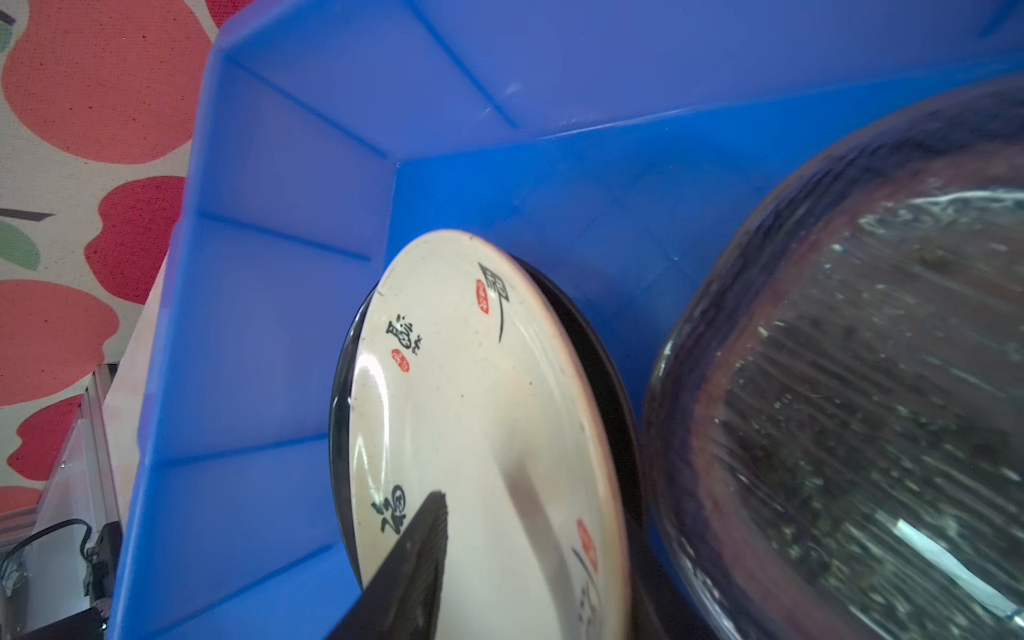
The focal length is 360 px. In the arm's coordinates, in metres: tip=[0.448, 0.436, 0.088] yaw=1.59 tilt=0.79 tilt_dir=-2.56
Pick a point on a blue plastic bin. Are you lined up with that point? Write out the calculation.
Blue plastic bin: at (389, 118)
Spot straight below the gripper: (530, 499)
Gap right in the image ≈ -0.079 m
Gap up in the image ≈ 0.151 m
Image right, in the arm's axes = (cos(yaw), sin(yaw)) = (cos(1.59), sin(1.59)) = (-0.019, 1.000)
Image up, in the arm's axes = (-sin(yaw), cos(yaw)) = (-1.000, -0.019)
Move = gap right * image right + gap up * image up = -0.079 * (-0.019, 1.000) + 0.151 * (-1.000, -0.019) = (-0.149, -0.082) m
Target = tip + move = (0.448, 0.436) + (-0.149, -0.082) = (0.299, 0.354) m
Distance to move = sqrt((-0.149)^2 + (-0.082)^2) = 0.170 m
Lined up (within 0.02 m)? 0.170 >= 0.02, so no
